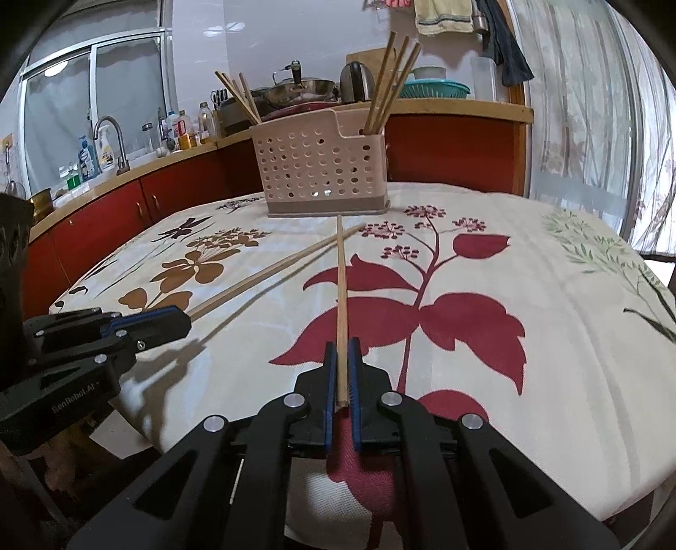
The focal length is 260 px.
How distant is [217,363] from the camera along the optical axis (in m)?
0.145

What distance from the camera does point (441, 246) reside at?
23.7 centimetres

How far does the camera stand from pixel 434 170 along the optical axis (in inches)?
22.59

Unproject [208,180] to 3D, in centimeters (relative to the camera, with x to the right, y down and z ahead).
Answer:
(-55.6, -44.1, 92.7)

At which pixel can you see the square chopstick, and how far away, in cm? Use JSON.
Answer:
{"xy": [341, 296], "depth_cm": 17.5}

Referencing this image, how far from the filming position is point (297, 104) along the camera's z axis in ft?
2.666

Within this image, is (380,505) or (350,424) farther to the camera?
(350,424)

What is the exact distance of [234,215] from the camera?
1.387 feet

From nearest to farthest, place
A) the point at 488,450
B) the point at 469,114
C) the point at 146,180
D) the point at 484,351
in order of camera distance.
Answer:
the point at 488,450 → the point at 484,351 → the point at 469,114 → the point at 146,180

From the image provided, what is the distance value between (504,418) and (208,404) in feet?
0.500

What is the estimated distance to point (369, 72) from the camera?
29.43 inches

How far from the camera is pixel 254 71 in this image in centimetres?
116.7

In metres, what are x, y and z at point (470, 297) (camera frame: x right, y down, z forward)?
(0.092, 0.009, 0.169)

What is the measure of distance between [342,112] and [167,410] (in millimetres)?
384

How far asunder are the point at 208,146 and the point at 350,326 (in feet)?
3.554

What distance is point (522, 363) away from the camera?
115 millimetres

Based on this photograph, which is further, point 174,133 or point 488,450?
point 174,133

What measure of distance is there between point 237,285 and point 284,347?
0.223ft
